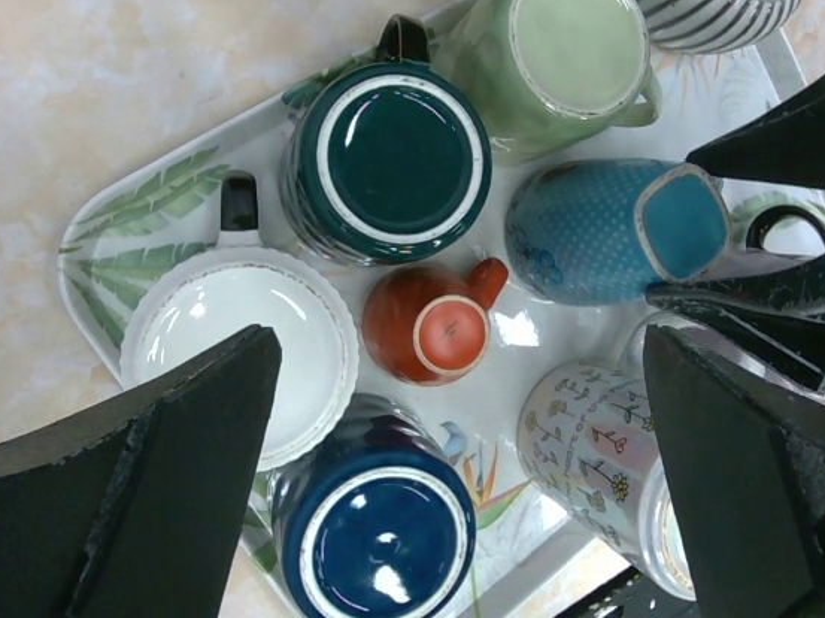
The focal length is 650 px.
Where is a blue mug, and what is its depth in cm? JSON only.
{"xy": [616, 223], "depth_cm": 28.9}
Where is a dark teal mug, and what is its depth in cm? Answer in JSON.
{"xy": [388, 158], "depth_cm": 26.2}
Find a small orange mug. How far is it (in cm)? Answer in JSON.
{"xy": [427, 323], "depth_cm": 29.8}
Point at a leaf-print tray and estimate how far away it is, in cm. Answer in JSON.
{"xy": [142, 229], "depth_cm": 30.8}
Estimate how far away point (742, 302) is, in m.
0.240
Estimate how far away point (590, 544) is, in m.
0.386
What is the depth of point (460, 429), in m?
0.363
